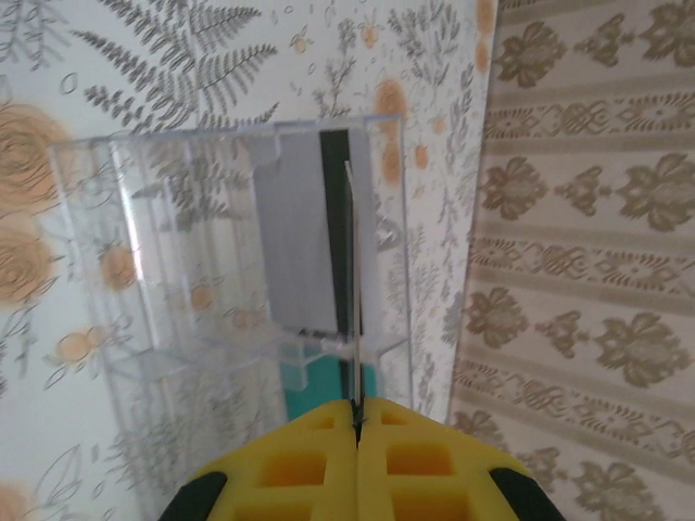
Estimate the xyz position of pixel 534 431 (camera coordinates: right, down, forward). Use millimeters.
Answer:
(192, 179, 438)

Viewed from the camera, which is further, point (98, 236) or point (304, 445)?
point (98, 236)

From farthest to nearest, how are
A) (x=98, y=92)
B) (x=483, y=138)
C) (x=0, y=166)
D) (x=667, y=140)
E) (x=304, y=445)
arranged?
(x=483, y=138) → (x=667, y=140) → (x=98, y=92) → (x=0, y=166) → (x=304, y=445)

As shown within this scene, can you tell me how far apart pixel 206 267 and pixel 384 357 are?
0.187 meters

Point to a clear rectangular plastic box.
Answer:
(185, 271)

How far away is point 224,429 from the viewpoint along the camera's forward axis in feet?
0.803

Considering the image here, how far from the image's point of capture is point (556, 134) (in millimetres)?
429

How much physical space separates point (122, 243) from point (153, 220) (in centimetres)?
1.8

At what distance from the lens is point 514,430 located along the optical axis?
1.481 feet

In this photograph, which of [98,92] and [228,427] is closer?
[98,92]

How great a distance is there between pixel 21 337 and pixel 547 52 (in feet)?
1.621

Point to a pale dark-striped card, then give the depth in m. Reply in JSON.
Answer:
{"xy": [295, 239], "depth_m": 0.172}

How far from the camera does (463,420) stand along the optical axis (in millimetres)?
490

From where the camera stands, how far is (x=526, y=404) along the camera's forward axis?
1.458 feet

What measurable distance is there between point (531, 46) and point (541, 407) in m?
0.379

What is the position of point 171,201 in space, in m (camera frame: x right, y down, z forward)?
(-0.087, -0.028, 0.205)

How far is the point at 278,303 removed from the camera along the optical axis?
0.188 metres

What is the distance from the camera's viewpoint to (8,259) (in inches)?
6.33

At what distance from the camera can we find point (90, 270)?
0.182 m
